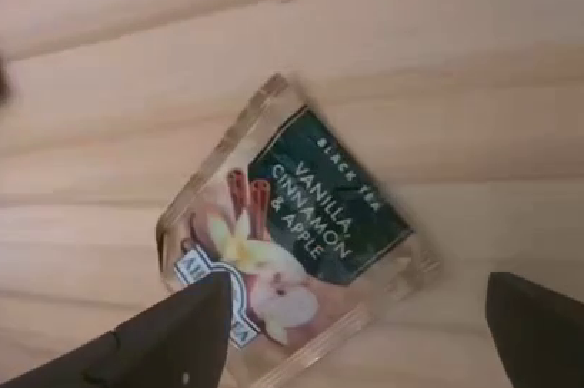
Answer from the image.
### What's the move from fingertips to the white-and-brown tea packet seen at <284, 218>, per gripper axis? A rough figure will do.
2 centimeters left, 1 centimeter up and 2 centimeters forward, gripper frame.

